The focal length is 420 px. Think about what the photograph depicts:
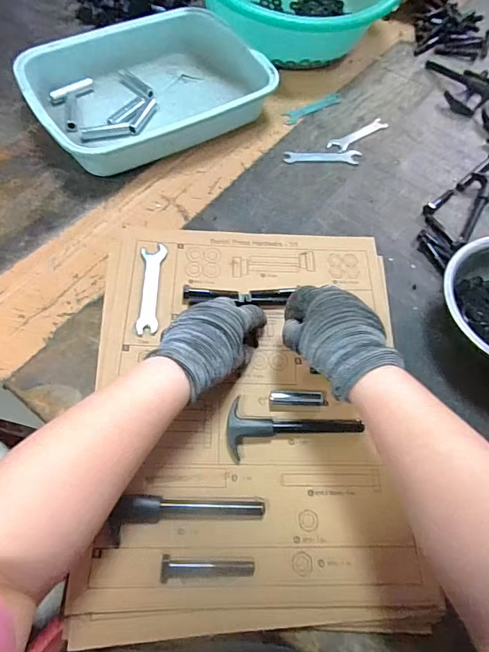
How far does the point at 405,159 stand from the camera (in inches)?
24.57

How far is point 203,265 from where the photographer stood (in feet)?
1.588

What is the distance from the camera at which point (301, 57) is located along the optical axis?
26.78 inches

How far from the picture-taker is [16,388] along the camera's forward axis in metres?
0.421

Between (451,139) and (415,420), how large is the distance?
1.817 feet

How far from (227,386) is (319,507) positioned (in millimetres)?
139

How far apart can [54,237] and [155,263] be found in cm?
13.8

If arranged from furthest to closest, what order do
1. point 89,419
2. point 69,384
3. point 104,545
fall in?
point 69,384 → point 104,545 → point 89,419

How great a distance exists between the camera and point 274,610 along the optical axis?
13.42 inches

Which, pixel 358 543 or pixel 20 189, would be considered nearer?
pixel 358 543

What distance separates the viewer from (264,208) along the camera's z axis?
554 millimetres

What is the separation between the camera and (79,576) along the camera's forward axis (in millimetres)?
337

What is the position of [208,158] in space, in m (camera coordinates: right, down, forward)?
(-0.050, -0.236, 0.591)

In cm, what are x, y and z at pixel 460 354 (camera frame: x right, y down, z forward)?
(25.0, 3.3, 48.7)

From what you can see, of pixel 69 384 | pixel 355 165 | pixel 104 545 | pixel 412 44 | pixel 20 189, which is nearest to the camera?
pixel 104 545

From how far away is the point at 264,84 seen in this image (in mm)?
594

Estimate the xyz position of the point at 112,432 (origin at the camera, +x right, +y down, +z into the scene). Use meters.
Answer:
(-0.091, 0.073, 0.287)

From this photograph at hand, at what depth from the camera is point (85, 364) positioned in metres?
0.437

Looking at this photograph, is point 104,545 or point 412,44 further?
point 412,44

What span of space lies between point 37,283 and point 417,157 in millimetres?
558

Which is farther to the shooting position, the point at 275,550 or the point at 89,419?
the point at 275,550

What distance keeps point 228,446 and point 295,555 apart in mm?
107

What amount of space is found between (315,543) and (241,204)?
1.325ft
